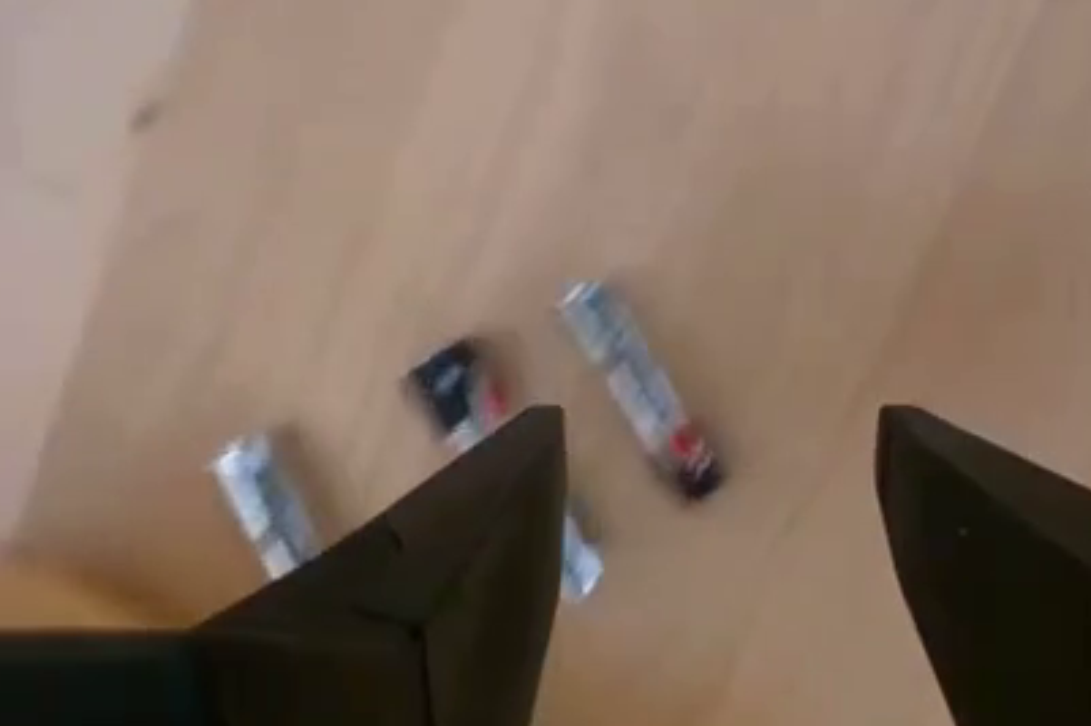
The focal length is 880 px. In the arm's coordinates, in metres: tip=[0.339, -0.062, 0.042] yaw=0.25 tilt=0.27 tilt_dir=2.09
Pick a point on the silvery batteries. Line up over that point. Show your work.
Silvery batteries: at (635, 387)
Spot straight below the gripper: (733, 375)
Error right in the image ≈ -0.018 m
Error up in the image ≈ -0.003 m
Image right, in the arm's axes = (cos(yaw), sin(yaw)) = (cos(0.25), sin(0.25)) = (0.969, 0.247)
Image up, in the arm's axes = (-sin(yaw), cos(yaw)) = (-0.247, 0.969)
Move = error right × image right + error up × image up = -0.018 × (0.969, 0.247) + (-0.003) × (-0.247, 0.969) = (-0.017, -0.007) m
Target = tip + move = (0.339, -0.062) + (-0.017, -0.007) = (0.322, -0.069) m
Length of the move = √((-0.017)² + (-0.007)²) = 0.018 m
Lined up before the move (within 0.02 m)? 0.018 < 0.02, so yes
